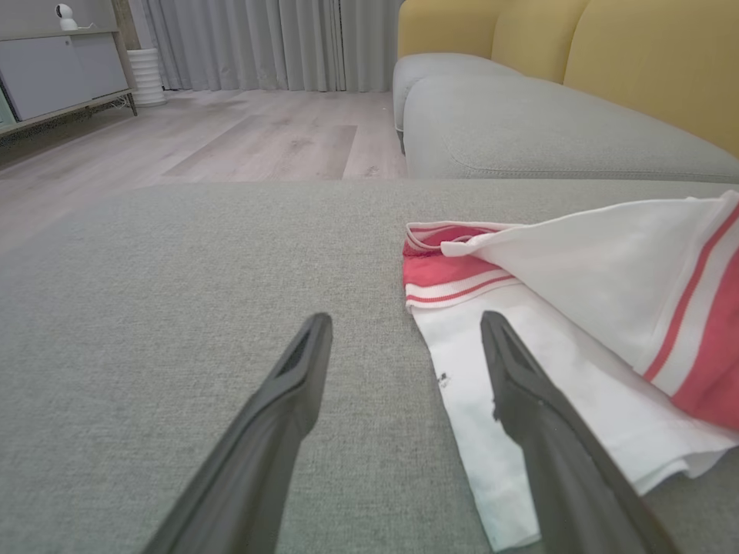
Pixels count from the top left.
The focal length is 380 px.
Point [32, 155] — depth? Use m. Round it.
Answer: ~1.82 meters.
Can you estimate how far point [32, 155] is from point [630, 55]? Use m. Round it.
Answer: ~2.43 meters.
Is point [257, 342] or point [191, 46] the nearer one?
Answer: Point [257, 342].
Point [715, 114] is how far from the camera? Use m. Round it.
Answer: ~0.70 meters.
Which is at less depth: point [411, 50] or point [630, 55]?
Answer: Point [630, 55].
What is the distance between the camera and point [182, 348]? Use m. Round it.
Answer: ~0.20 meters.
